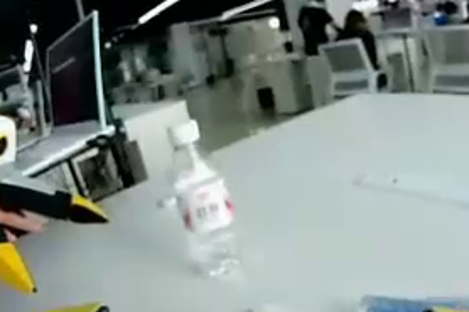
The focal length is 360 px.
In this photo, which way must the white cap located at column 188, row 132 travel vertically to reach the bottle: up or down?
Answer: Down.
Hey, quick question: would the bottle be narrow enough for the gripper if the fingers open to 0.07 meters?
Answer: Yes.
